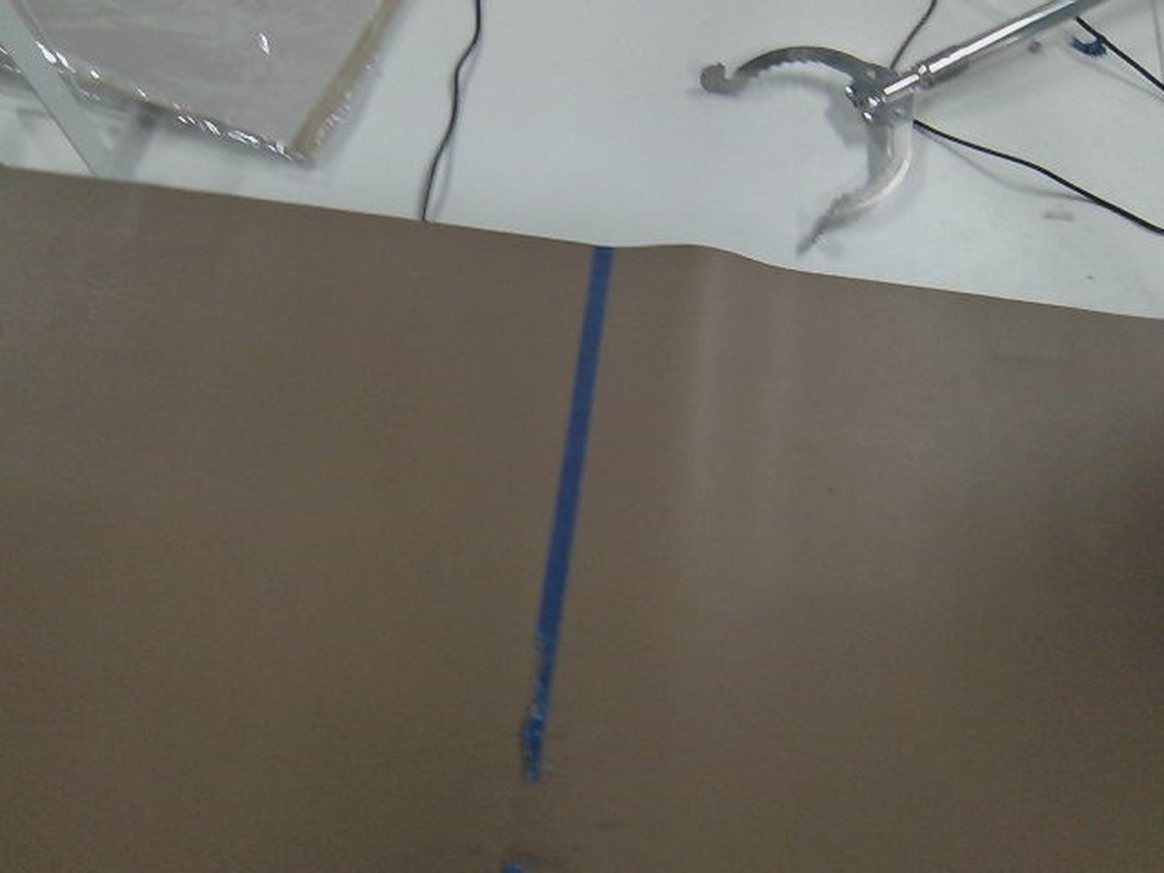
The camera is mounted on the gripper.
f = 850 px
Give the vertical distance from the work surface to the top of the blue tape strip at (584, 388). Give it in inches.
4.0 inches.
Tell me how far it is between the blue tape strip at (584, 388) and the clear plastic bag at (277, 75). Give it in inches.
13.5 inches.
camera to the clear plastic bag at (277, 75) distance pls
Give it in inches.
22.3 inches.
